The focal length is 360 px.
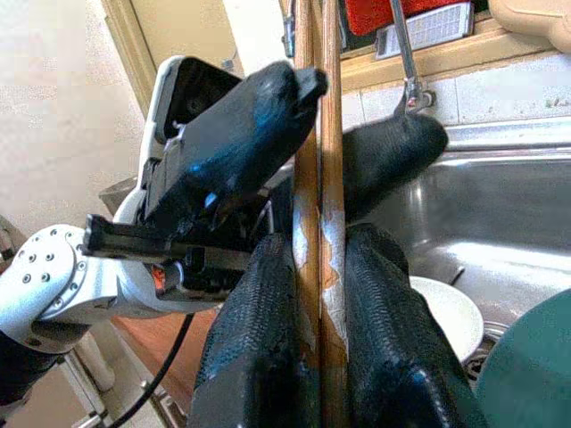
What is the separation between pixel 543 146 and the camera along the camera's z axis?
18.37 inches

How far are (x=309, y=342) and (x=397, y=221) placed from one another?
49.6 cm

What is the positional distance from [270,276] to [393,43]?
0.68 m

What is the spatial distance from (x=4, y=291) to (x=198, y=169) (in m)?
0.19

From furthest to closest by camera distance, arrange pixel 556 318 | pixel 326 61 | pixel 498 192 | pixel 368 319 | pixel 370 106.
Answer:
pixel 370 106 > pixel 498 192 > pixel 556 318 > pixel 326 61 > pixel 368 319

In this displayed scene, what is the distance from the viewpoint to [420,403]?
5.4 cm

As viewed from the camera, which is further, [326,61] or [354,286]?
[326,61]

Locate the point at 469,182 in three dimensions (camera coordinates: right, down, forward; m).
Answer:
(0.263, -0.038, 0.507)

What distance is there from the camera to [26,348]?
0.21 metres

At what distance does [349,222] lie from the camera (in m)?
0.11

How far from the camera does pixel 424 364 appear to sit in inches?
2.23

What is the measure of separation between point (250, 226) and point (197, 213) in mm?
38

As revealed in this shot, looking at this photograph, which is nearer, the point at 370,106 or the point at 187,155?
the point at 187,155

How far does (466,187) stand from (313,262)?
1.638 feet

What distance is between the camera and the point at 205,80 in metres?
0.16

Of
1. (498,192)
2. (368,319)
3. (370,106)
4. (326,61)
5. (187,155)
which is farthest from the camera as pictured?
(370,106)

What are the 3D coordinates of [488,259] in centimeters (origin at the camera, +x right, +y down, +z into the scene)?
(29.4, 7.2, 51.2)

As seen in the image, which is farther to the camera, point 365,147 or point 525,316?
point 525,316

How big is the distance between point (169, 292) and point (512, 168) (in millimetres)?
481

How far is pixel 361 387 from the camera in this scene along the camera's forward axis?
0.06 metres

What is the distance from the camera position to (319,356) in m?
0.07

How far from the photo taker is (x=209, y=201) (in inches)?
3.71

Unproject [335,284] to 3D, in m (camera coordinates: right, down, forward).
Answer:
(0.011, 0.017, 0.080)
